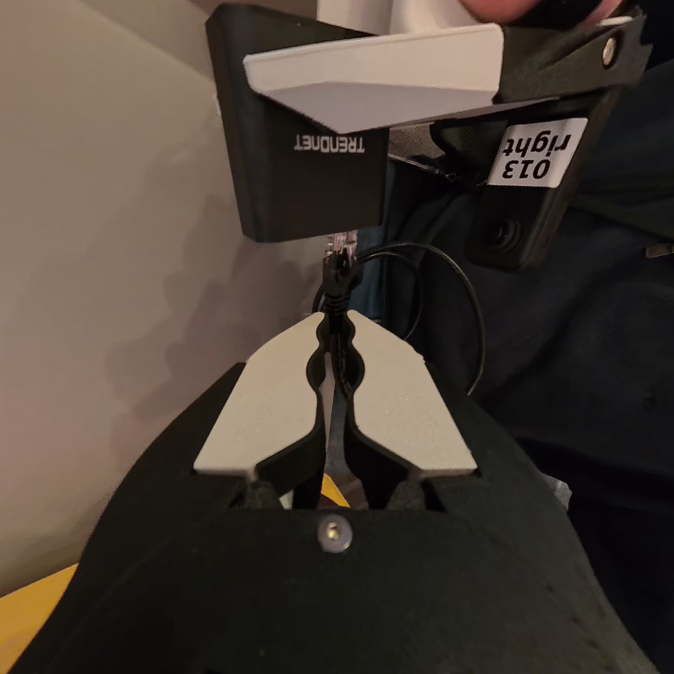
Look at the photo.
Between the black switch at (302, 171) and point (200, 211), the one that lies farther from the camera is point (200, 211).
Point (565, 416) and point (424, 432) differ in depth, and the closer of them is point (424, 432).
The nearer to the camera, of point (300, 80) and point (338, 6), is point (300, 80).
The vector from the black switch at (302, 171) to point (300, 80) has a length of 2 cm.
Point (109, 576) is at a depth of 5 cm.
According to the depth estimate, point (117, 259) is 19 cm from the camera.
